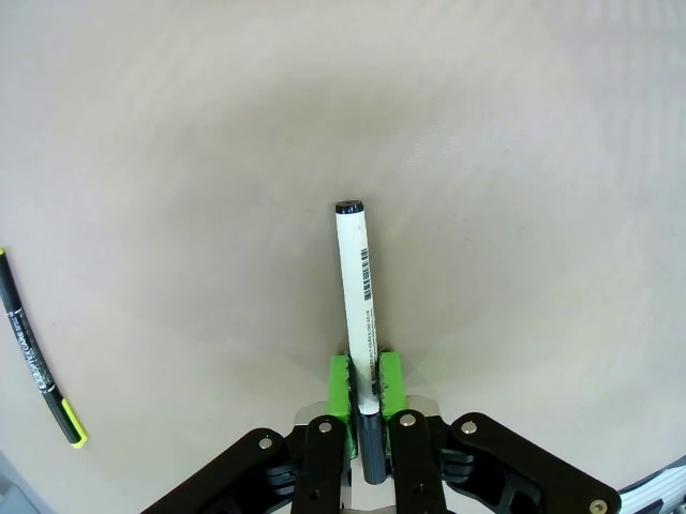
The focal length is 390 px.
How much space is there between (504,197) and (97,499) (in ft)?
1.135

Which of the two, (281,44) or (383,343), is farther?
(383,343)

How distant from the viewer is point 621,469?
0.183 metres

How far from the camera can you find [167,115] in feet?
0.419

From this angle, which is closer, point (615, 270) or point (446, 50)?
point (446, 50)

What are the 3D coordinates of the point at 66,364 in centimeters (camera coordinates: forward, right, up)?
(17.3, -15.3, -5.8)

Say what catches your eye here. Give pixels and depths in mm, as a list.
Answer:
- marker [357,290]: 137 mm
- pen [39,359]: 170 mm

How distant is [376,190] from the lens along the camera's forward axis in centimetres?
13.4

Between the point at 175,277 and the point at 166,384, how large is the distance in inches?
2.36

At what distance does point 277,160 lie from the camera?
0.433 ft

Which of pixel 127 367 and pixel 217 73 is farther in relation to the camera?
pixel 127 367

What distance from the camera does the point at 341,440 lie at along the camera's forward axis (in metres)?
0.097

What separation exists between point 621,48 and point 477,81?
0.223ft

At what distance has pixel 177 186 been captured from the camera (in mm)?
137

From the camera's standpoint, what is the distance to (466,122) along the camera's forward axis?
124 mm

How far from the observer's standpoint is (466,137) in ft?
0.412

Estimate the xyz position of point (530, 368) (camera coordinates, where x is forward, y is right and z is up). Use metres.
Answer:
(0.156, 0.085, -0.049)

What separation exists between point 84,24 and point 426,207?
0.527 feet
